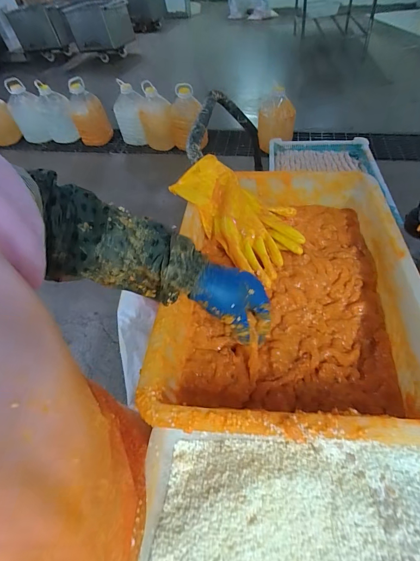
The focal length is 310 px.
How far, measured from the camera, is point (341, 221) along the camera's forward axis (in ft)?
2.257

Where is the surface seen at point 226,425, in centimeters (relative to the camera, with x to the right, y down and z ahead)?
(2.1, 15.6, 36.7)

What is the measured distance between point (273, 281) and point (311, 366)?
16.3 centimetres

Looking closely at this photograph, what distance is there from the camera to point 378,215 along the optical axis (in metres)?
0.616

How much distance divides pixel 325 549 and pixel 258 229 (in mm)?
467

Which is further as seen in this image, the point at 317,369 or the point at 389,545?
the point at 317,369

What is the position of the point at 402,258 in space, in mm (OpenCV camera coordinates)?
(321, -38, 492)

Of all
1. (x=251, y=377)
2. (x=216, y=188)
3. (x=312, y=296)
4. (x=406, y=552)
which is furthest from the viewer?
(x=216, y=188)

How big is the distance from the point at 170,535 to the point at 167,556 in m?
0.016

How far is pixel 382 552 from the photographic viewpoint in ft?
1.089

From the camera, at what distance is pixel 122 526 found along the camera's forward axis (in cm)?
26.8

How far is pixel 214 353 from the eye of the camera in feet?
1.717

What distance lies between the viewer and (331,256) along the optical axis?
24.10 inches

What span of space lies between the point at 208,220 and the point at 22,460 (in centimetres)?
52.7

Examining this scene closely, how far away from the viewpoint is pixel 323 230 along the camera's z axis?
26.42 inches

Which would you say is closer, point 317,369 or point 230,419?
point 230,419

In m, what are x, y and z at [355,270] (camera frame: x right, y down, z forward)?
(0.285, -0.023, 0.587)

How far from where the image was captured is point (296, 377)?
483mm

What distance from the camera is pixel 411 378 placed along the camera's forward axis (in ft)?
1.484

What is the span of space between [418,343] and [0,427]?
19.52 inches

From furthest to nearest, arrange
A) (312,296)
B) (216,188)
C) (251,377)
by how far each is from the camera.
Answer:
(216,188) → (312,296) → (251,377)

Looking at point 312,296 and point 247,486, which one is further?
point 312,296

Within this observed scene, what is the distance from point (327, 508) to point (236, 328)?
215 mm
